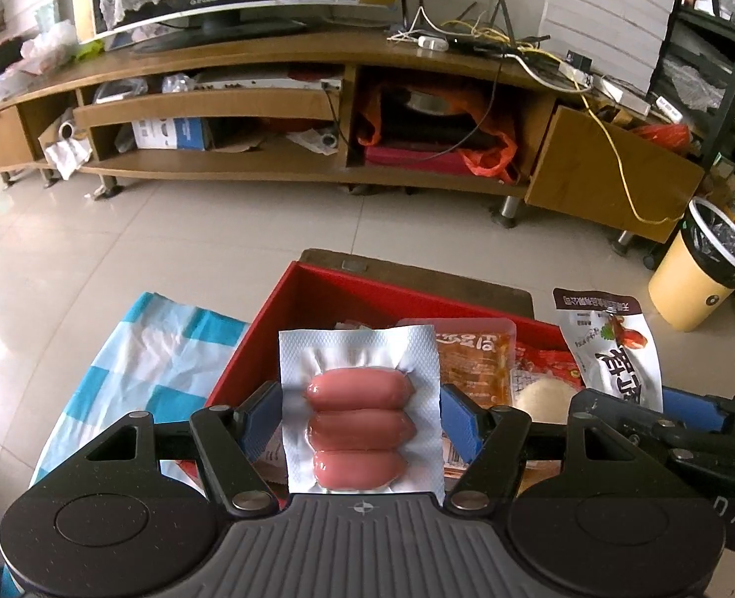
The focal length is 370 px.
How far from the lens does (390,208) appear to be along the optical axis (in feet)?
2.882

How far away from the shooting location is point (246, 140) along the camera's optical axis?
2.691ft

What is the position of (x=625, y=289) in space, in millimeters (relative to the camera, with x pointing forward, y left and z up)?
(788, -664, 28)

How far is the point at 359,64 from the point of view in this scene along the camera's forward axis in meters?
0.595

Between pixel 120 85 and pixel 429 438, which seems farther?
pixel 120 85

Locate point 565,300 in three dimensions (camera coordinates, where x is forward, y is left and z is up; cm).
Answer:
(15.7, -9.4, 0.0)

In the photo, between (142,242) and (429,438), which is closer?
(429,438)

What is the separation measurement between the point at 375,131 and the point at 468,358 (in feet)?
1.928

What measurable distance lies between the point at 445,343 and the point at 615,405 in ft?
0.468

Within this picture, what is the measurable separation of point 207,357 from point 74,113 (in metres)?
0.854

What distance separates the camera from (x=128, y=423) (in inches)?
3.19

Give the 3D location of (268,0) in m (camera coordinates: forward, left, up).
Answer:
(0.622, 0.224, 0.684)

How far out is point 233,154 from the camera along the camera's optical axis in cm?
79.1

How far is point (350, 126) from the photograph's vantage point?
687 millimetres

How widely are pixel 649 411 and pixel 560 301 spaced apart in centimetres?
7.1

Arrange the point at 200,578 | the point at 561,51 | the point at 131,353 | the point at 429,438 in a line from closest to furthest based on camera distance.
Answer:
1. the point at 200,578
2. the point at 429,438
3. the point at 131,353
4. the point at 561,51

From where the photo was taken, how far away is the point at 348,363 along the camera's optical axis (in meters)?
0.155

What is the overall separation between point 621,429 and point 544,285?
72.6 centimetres

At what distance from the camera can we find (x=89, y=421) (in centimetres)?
23.4

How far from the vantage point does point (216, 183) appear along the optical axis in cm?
90.5

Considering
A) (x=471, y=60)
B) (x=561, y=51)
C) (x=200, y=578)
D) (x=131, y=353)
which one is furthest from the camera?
(x=561, y=51)

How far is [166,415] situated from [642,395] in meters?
0.314

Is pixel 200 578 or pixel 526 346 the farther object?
pixel 526 346
